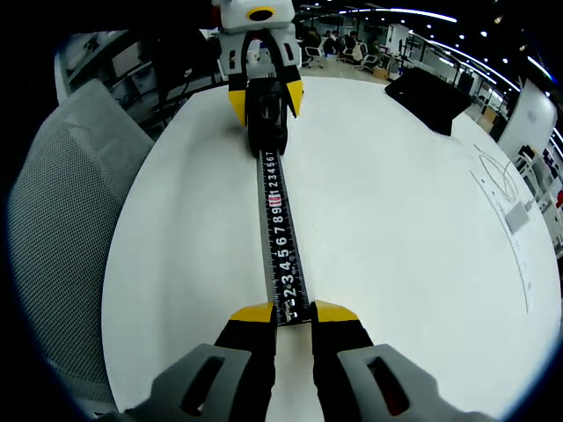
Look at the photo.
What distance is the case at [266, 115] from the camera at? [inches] Approximately 6.8 in
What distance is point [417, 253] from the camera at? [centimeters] Approximately 14.3 cm
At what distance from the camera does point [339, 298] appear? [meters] Approximately 0.127 m
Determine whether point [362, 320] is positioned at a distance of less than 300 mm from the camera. Yes
